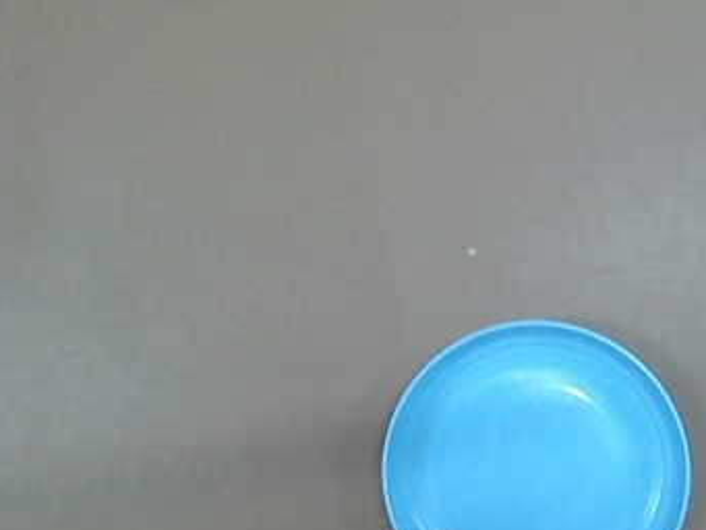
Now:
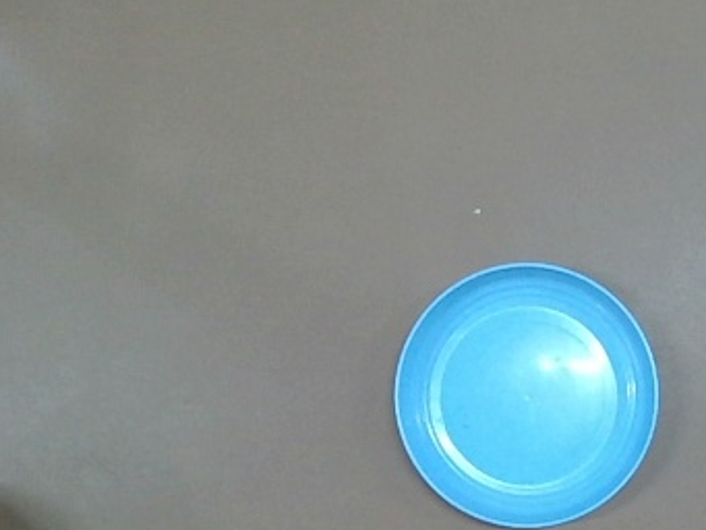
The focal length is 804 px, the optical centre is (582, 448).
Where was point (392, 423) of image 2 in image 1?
[382, 510]
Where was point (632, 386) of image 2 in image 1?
[658, 453]
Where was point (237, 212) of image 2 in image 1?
[186, 257]
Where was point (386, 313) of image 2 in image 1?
[368, 375]
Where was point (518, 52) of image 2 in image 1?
[515, 53]
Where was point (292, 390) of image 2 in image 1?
[265, 464]
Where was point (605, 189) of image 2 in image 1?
[624, 222]
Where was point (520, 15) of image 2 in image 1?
[517, 5]
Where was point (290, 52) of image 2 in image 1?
[237, 58]
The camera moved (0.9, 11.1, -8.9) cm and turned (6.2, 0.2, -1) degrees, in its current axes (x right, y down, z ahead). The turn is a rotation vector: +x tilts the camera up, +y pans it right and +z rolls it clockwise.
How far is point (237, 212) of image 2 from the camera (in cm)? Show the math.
In image 1: (186, 257)
Lens distortion: small
Corrected for the turn = (186, 257) rotated by (-6.2, -0.2, 1) degrees = (193, 340)
Shift in y = 340 − 212 = 128 px
Pixels from centre = 340 − 448 = -108 px
Depth = (focal length × move down − pixels from centre × move ahead) / shift = (804 × 11.1 − (-108) × (-8.9)) / 128 = (8924.4 − 961.2) / 128 = 7963.2 / 128 = 62.2 cm
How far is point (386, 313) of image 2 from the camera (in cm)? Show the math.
In image 1: (368, 375)
Lens distortion: small
Corrected for the turn = (368, 375) rotated by (-6.2, -0.2, 1) degrees = (366, 458)
Shift in y = 458 − 313 = 145 px
Pixels from centre = 458 − 448 = 10 px
Depth = (focal length × move down − pixels from centre × move ahead) / shift = (804 × 11.1 − 10 × (-8.9)) / 145 = (8924.4 − (-89)) / 145 = 9013.4 / 145 = 62.2 cm
